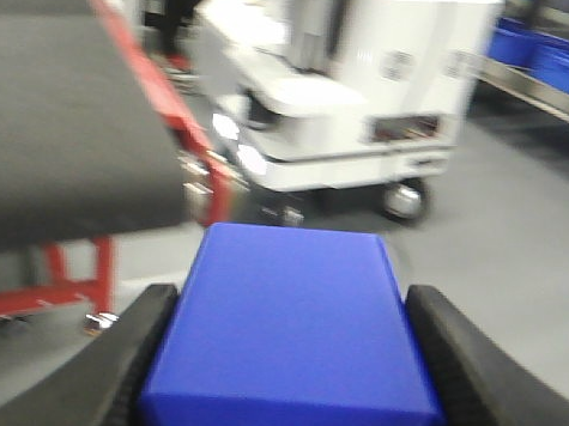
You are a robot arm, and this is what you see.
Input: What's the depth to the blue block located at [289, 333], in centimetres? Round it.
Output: 10 cm.
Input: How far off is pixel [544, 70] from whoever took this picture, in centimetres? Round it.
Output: I'd say 285 cm.
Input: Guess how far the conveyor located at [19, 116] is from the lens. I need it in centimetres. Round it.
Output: Around 72 cm.
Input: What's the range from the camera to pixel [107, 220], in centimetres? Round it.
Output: Roughly 67 cm from the viewpoint.
